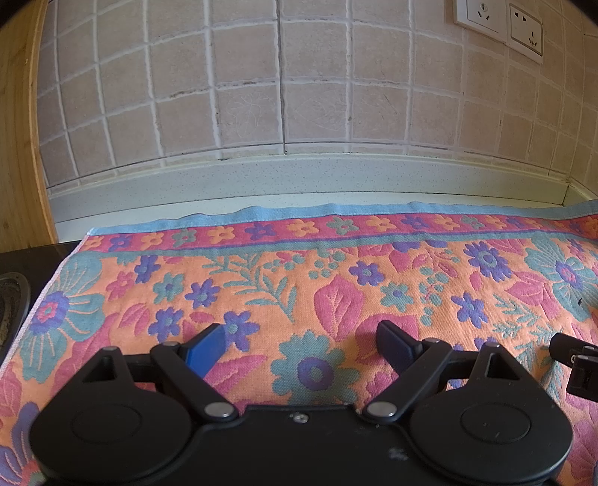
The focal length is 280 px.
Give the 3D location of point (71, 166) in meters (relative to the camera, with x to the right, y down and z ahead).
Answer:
(-0.328, -0.140, 0.277)

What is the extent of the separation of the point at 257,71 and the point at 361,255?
0.223 m

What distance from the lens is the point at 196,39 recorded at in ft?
0.695

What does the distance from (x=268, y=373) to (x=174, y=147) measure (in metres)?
0.283

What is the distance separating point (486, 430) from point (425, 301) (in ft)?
0.474

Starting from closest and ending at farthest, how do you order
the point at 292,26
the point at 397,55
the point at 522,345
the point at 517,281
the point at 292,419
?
1. the point at 292,419
2. the point at 522,345
3. the point at 517,281
4. the point at 292,26
5. the point at 397,55

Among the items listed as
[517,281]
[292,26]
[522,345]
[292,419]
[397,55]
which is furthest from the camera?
[397,55]

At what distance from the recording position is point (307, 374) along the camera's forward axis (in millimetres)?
141

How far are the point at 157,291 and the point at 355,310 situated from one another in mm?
145

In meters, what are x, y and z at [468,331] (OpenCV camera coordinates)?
(0.110, 0.044, 0.156)

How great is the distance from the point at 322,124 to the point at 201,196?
16.7cm

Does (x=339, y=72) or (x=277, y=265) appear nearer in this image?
(x=277, y=265)

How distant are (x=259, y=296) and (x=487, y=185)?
351 millimetres

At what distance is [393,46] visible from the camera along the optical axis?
22.7 cm

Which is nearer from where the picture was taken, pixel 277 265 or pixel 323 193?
pixel 277 265

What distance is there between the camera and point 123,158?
11.32 inches

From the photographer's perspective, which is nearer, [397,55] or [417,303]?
[417,303]

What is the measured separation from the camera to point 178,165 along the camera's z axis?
30.3cm

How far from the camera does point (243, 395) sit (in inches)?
5.15

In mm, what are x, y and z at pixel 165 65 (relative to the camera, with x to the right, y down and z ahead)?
(-152, -223, 226)

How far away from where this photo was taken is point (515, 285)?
0.185 meters

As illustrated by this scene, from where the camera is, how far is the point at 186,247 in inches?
9.17

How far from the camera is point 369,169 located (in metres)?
0.308
